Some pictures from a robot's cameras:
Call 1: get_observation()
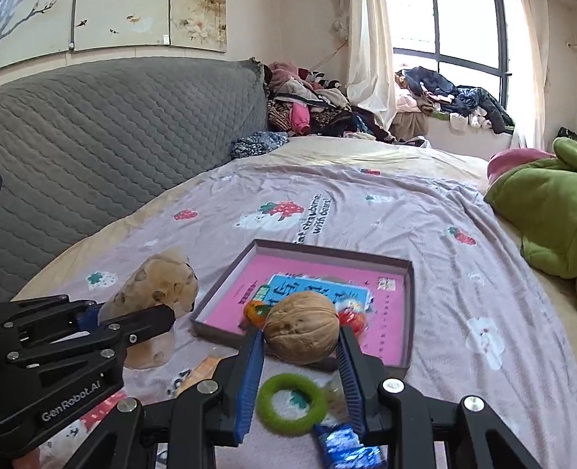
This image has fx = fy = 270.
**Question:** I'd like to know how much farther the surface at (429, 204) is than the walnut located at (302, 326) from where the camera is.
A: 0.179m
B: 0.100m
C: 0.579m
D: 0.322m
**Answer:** C: 0.579m

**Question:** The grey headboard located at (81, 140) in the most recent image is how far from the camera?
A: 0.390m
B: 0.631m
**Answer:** B: 0.631m

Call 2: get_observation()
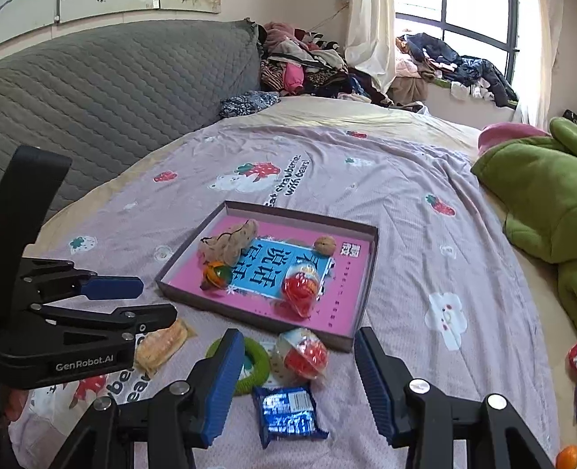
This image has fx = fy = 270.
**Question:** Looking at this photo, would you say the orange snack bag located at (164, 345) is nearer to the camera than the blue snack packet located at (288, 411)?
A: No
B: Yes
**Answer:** A: No

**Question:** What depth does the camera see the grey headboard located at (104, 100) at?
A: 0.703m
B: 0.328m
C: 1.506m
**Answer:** A: 0.703m

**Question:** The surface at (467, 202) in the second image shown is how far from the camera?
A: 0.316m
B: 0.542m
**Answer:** B: 0.542m

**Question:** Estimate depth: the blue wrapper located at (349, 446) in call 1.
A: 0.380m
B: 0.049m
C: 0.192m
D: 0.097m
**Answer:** C: 0.192m

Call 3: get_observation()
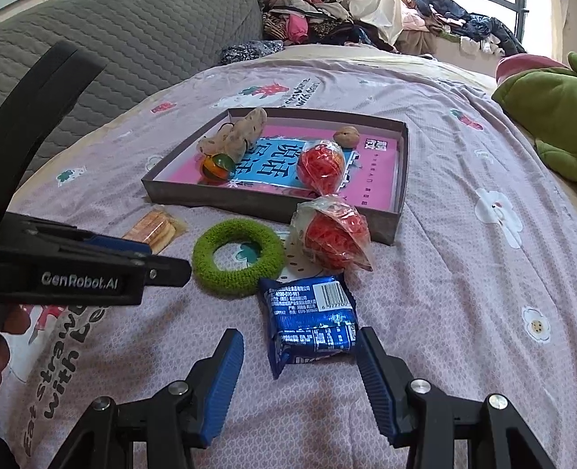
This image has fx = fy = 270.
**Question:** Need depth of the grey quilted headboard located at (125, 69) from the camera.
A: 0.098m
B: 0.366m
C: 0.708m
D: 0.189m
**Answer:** C: 0.708m

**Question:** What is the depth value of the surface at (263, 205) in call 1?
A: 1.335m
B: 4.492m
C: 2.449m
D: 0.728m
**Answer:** D: 0.728m

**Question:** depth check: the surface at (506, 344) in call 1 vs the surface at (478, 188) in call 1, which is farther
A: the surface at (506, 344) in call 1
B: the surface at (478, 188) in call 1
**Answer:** B: the surface at (478, 188) in call 1

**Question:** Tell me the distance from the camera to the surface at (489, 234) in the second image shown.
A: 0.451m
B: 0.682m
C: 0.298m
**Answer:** A: 0.451m

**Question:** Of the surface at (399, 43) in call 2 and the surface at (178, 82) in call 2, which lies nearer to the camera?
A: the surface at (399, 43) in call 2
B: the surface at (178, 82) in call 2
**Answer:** B: the surface at (178, 82) in call 2

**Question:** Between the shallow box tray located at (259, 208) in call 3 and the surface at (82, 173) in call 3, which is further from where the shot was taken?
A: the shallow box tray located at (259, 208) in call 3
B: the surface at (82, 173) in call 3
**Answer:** B: the surface at (82, 173) in call 3

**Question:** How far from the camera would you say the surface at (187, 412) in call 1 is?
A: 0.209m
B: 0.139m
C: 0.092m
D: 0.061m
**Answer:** D: 0.061m

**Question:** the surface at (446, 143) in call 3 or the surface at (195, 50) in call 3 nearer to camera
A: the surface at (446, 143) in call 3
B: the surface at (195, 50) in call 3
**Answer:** A: the surface at (446, 143) in call 3

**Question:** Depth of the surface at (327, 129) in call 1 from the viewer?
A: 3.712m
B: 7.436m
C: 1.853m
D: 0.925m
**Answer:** C: 1.853m

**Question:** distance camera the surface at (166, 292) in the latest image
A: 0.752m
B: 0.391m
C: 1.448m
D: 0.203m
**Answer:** D: 0.203m

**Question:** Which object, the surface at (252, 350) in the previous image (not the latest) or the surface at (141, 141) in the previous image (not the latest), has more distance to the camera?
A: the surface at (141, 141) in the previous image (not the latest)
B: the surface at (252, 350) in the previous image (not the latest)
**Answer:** A: the surface at (141, 141) in the previous image (not the latest)

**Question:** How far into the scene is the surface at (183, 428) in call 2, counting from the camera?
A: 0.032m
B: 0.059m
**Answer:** B: 0.059m

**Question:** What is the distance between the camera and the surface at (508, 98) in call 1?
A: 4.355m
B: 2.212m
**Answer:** B: 2.212m

